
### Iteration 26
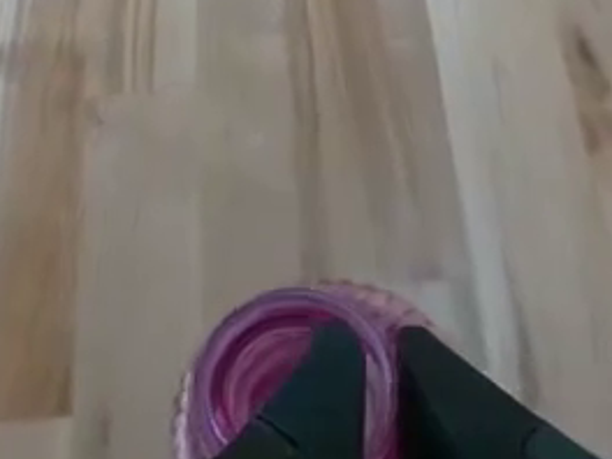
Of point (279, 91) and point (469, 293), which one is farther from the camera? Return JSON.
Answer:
{"answer": "point (279, 91)"}

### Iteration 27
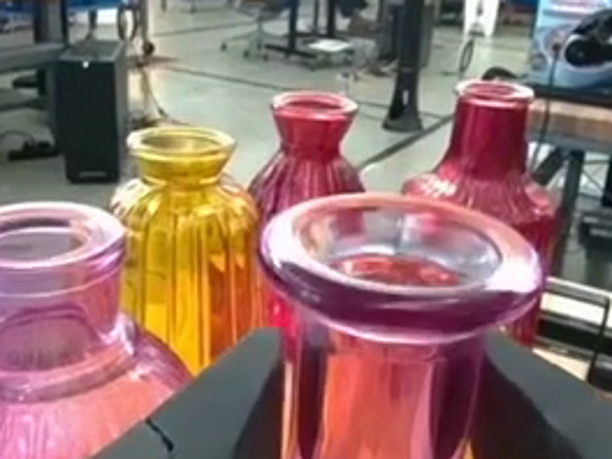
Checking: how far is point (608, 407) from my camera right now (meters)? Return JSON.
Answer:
{"answer_m": 0.079}
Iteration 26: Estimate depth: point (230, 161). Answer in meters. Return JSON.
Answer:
{"answer_m": 0.262}

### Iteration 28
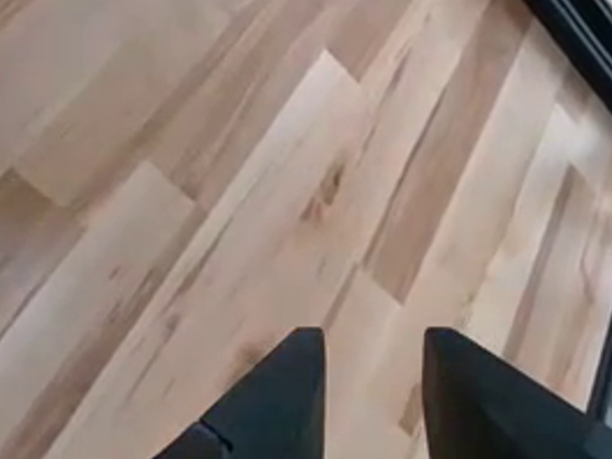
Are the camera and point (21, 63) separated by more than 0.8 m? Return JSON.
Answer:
{"answer": false}
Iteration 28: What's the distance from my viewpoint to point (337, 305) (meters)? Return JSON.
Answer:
{"answer_m": 0.431}
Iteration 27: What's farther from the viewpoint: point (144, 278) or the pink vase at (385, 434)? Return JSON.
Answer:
{"answer": "point (144, 278)"}
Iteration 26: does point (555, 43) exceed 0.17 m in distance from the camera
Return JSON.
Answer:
{"answer": true}
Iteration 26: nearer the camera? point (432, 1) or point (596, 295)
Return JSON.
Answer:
{"answer": "point (596, 295)"}
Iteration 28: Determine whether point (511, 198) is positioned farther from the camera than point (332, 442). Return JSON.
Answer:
{"answer": true}
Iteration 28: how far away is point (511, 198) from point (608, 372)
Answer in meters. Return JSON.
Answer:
{"answer_m": 0.158}
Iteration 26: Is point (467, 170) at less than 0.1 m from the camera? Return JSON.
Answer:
{"answer": false}
